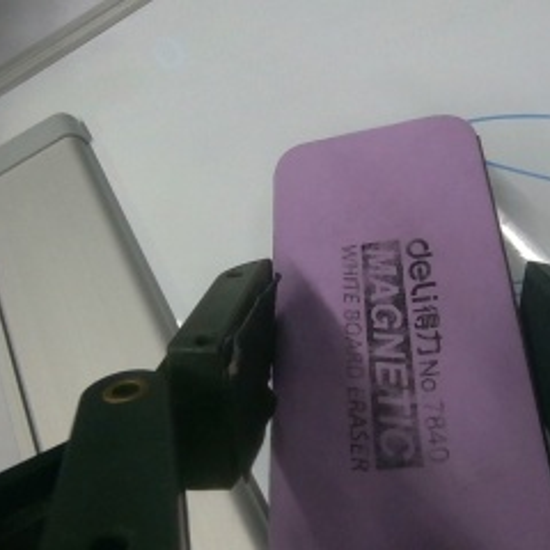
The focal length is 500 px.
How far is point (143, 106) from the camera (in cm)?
19.4
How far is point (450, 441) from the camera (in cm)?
7.8
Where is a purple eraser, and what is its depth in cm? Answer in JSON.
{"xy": [411, 468], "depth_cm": 7.8}
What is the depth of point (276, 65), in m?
0.186
